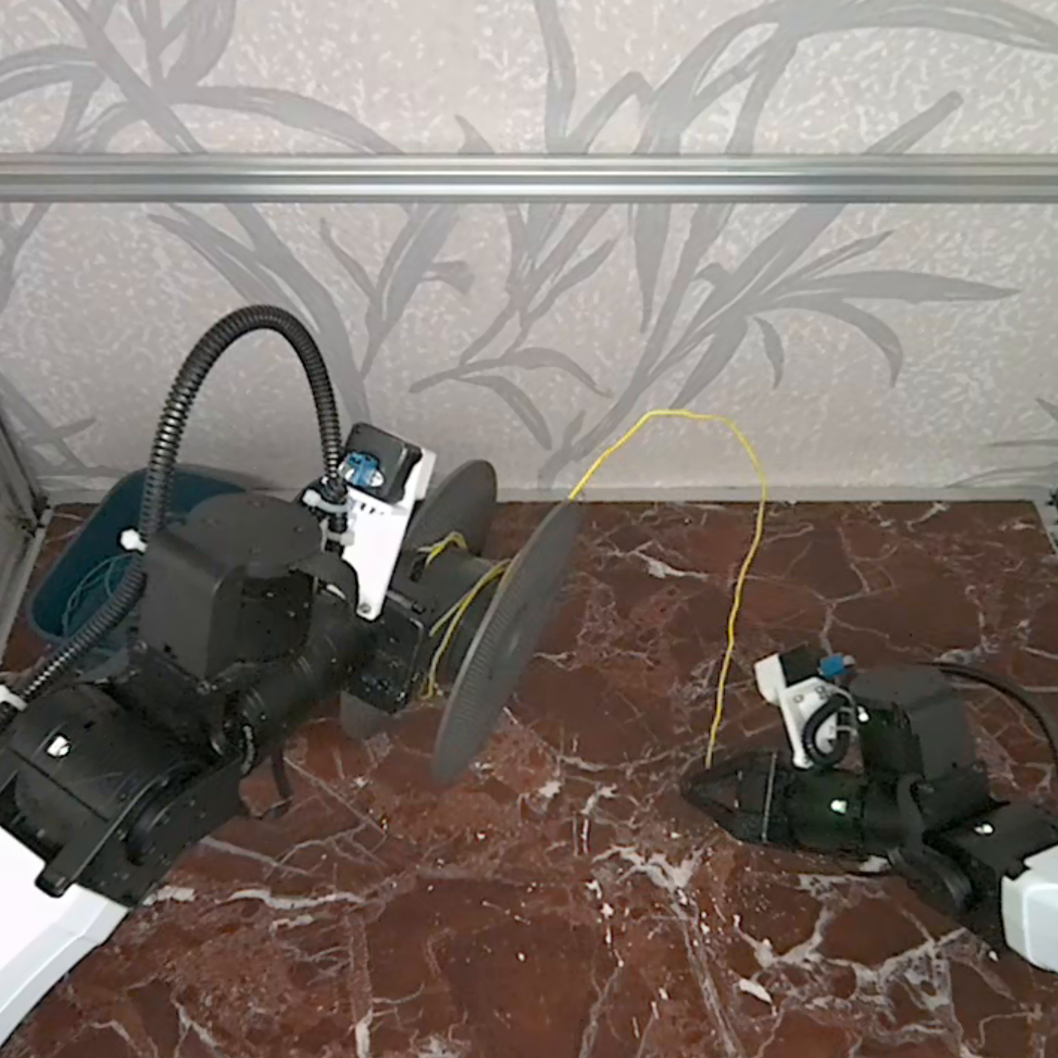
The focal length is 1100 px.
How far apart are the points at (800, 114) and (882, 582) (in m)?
0.482
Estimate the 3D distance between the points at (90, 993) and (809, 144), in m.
0.944
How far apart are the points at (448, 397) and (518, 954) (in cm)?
58.0
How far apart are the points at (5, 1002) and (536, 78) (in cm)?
80.7
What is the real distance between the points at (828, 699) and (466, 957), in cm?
36.8
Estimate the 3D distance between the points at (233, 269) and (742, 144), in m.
0.486
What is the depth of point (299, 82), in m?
0.925
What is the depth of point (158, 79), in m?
0.918
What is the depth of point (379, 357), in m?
1.141
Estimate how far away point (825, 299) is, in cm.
109.4
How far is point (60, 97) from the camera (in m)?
0.930
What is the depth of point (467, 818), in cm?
98.7
